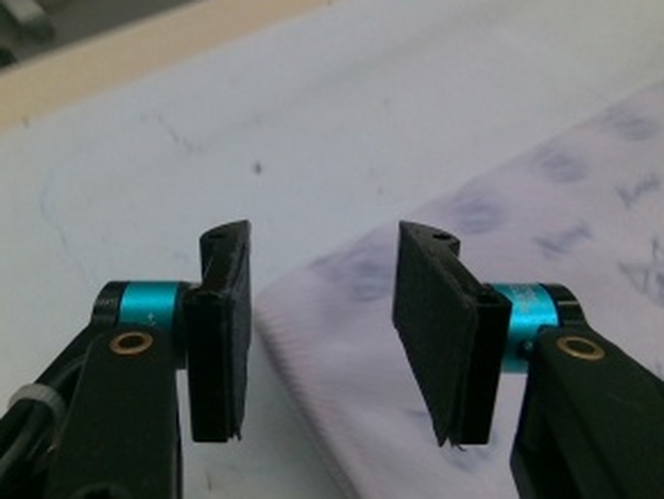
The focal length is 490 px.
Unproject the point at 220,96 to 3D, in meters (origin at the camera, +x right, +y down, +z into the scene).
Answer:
(-0.060, -0.082, 0.257)

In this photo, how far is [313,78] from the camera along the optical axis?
272 mm

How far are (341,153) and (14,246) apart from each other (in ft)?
0.504

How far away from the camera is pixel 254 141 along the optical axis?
241mm

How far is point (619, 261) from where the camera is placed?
0.739 ft

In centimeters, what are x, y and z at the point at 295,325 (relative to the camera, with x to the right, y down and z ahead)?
(-1.5, 2.9, 19.1)

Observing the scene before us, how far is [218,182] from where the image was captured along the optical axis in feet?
0.736

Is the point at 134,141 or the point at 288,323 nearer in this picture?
the point at 288,323

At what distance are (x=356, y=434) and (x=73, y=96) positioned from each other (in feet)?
0.768

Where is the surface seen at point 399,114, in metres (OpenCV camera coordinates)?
(0.035, -0.071, 0.262)

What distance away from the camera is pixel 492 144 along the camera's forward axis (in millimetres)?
257

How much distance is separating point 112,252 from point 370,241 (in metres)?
0.110

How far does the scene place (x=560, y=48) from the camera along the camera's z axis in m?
0.310

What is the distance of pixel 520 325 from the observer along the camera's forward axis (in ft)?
0.267

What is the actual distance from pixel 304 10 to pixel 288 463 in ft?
0.882

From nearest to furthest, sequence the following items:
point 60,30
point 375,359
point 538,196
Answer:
point 375,359
point 538,196
point 60,30

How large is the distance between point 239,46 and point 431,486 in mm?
244

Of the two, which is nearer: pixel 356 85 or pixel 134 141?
pixel 134 141

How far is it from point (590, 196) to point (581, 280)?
49mm

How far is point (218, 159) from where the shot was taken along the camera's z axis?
9.13 inches

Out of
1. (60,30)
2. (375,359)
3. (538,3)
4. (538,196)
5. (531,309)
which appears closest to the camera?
(531,309)

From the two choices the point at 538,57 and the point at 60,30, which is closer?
the point at 538,57

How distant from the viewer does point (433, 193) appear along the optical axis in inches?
9.25
